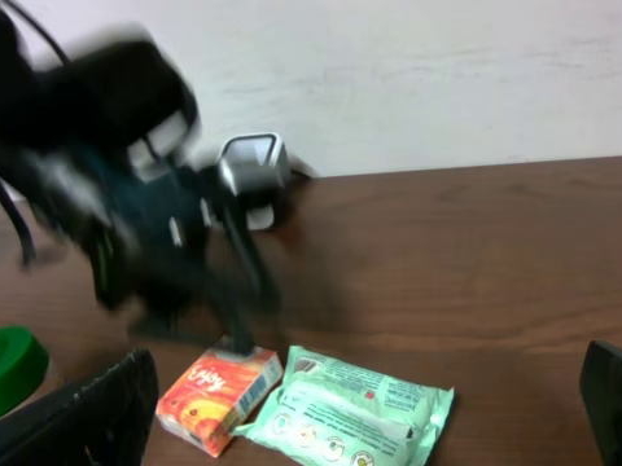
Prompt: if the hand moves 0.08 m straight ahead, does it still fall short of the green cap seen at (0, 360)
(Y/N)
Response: Y.

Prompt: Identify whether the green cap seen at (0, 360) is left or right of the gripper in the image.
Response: Left.

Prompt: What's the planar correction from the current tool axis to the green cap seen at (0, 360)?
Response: Left: 0.222 m, down: 0.105 m.

